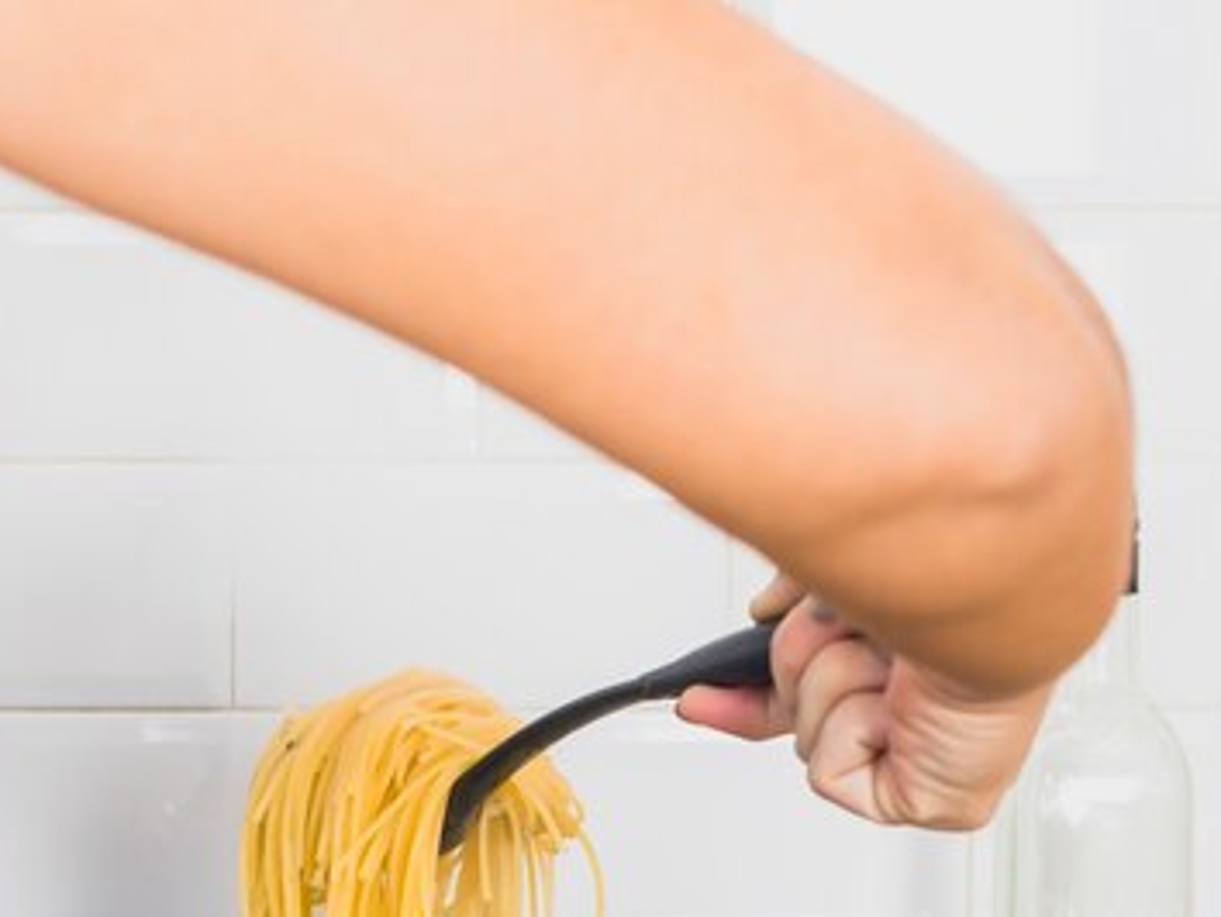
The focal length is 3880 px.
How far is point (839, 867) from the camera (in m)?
1.786
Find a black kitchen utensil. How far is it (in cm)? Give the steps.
Pixel: (598, 704)
Edge pixels: (443, 818), (774, 629)
Size in pixels = sqrt((774 - 443)^2 + (818 - 629)^2) = 381 px
Real size ≈ 13.0 cm
Depth = focal length * real size / size in pixels = 3880 * 13.0 / 381 = 132.4 cm
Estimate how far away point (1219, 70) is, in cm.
175.3
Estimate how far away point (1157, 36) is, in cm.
175.3
